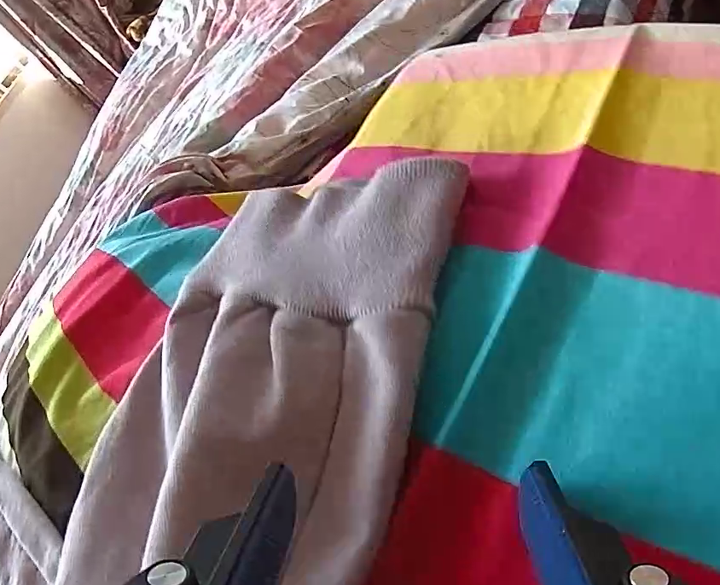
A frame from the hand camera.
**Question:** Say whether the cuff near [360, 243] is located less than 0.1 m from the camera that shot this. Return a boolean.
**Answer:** False

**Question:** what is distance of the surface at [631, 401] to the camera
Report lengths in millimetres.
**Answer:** Approx. 107 mm

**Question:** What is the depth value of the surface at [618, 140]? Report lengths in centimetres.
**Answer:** Approx. 14.6 cm

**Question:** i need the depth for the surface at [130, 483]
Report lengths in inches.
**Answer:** Approx. 6.9 in

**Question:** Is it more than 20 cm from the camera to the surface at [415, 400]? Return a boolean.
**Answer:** False

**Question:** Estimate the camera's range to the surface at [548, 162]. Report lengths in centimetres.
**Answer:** Approx. 15.9 cm

